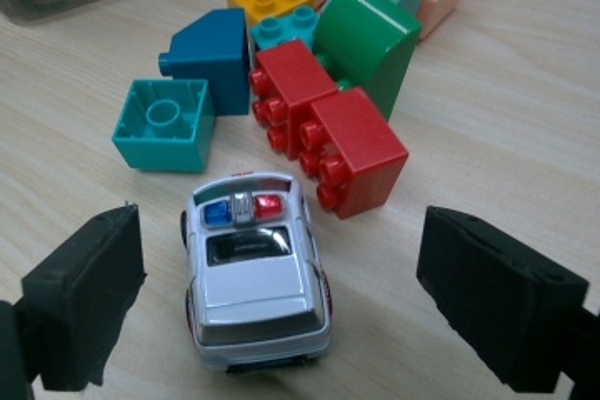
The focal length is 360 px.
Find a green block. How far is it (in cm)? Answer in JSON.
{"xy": [365, 34], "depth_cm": 11.9}
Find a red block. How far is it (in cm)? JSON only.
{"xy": [290, 80], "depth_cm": 12.8}
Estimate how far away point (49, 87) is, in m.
0.18
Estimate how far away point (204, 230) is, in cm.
10.1
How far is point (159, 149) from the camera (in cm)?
13.4
